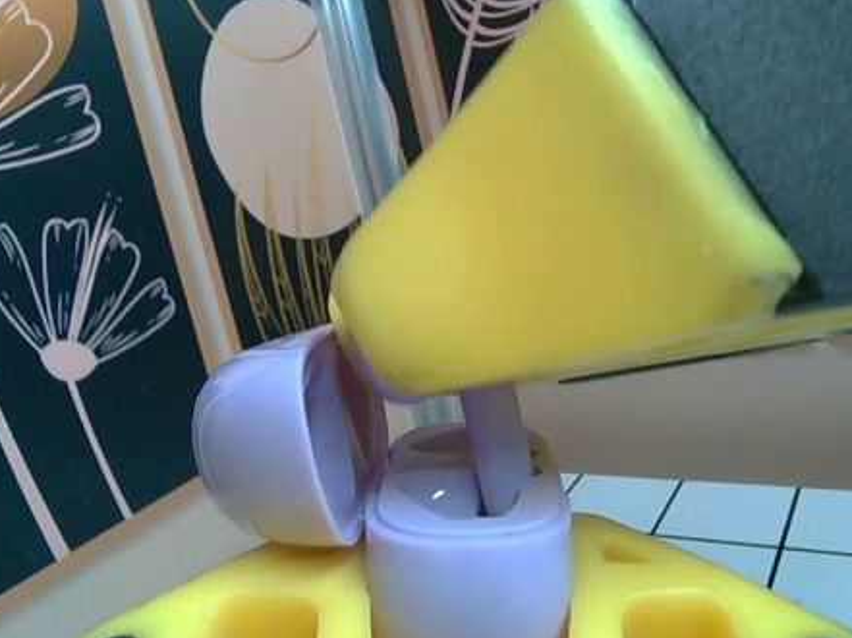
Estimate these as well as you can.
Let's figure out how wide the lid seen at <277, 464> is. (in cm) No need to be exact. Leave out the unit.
2

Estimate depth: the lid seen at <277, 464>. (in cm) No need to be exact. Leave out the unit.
7

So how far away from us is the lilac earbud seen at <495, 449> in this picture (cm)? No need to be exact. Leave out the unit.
7

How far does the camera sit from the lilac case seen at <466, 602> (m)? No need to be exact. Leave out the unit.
0.07

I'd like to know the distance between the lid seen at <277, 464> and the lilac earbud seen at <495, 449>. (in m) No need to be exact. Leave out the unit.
0.02

